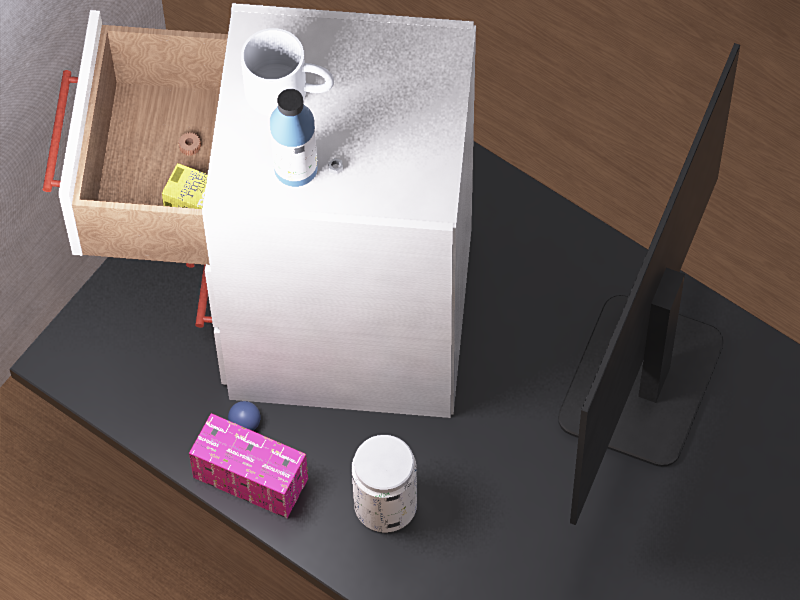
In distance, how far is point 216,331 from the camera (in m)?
3.847

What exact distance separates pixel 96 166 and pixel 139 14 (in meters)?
0.803

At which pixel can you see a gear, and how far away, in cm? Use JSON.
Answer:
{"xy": [187, 140], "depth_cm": 375.7}

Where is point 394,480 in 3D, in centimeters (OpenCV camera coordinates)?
(-0.7, 22.8, 377.8)

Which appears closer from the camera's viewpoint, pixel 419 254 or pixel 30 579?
pixel 419 254

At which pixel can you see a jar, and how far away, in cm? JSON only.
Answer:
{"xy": [384, 483], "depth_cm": 377.7}

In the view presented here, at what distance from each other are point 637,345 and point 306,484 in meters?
0.491

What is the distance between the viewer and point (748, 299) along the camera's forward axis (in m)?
4.844

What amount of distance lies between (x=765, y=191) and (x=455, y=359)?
121.2 centimetres

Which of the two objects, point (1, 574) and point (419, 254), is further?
point (1, 574)

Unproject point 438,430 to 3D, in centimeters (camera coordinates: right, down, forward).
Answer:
(5.1, 17.3, 396.3)

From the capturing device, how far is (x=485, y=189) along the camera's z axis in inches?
162.63

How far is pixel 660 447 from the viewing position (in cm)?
393.7

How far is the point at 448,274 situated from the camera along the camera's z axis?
361.0cm

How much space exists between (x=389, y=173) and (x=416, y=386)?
43.6 centimetres

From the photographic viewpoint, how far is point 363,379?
12.769 feet

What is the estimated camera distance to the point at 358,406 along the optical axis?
3.967m

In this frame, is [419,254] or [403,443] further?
[403,443]

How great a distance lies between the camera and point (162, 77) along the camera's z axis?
378.3cm
